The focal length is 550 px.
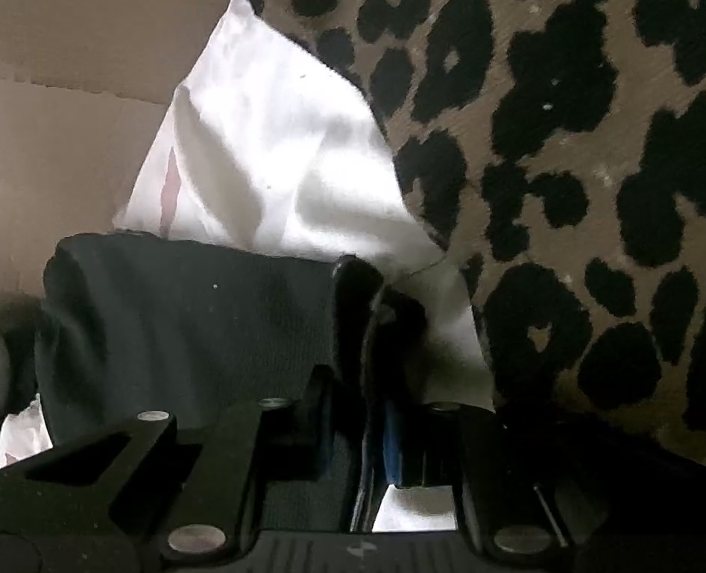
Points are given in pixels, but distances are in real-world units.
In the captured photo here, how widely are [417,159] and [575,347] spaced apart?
0.178 feet

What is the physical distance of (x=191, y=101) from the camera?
1.184 ft

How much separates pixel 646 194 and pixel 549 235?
24mm

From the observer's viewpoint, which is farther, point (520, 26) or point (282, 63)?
point (282, 63)

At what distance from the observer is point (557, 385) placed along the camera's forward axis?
0.103 metres

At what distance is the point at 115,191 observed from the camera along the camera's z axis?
546 millimetres

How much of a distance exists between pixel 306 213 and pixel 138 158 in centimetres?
36.6

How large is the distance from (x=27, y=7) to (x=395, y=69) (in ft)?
1.095

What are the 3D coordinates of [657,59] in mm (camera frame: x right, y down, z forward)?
(47, -35, 72)

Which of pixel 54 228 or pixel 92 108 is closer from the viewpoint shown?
pixel 92 108

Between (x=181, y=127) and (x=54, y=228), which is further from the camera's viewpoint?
(x=54, y=228)

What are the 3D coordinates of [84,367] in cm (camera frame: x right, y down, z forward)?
(-21.9, 6.9, 41.3)

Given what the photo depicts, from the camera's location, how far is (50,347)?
482 millimetres

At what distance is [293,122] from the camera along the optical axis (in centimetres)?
24.1

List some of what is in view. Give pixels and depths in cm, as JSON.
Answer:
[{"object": "leopard-print garment", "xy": [632, 78], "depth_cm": 7.6}]

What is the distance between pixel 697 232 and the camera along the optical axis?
0.071m

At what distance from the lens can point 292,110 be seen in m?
0.243

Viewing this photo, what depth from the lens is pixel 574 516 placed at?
65mm
